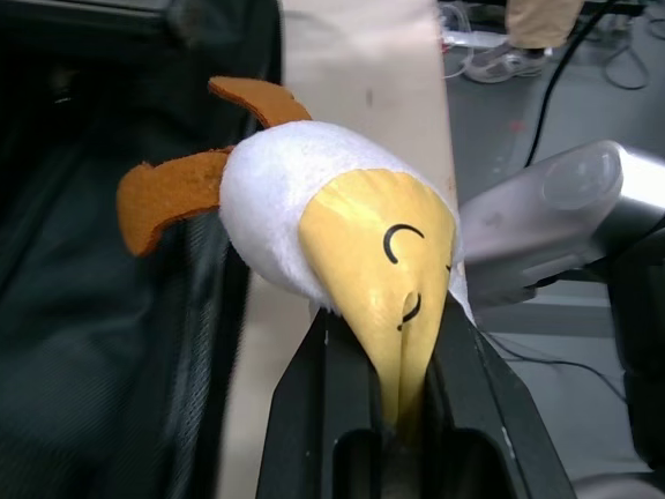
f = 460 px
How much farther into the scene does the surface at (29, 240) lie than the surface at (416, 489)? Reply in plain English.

It's 2 in farther away.

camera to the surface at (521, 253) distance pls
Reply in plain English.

Around 14 in.

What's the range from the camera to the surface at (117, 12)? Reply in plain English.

The depth is 4 in.

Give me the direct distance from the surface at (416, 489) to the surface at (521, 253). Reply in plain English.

Somewhere around 12 in.

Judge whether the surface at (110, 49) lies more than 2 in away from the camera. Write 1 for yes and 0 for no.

1

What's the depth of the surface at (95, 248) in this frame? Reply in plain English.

That's 5 in.

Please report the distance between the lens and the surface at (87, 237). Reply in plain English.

Its depth is about 5 in.

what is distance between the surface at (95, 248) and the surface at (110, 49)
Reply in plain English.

2 in or so.

